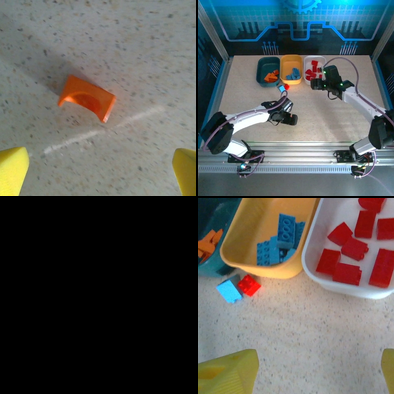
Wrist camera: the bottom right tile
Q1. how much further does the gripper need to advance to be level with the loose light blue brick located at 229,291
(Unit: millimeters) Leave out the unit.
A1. 212

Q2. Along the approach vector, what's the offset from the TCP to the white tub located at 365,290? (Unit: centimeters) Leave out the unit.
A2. 12.7

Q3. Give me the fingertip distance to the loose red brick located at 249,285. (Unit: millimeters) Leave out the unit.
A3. 262

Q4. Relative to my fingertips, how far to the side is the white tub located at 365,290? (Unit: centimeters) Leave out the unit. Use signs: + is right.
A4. 6.2

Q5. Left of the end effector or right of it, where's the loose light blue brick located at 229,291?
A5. left

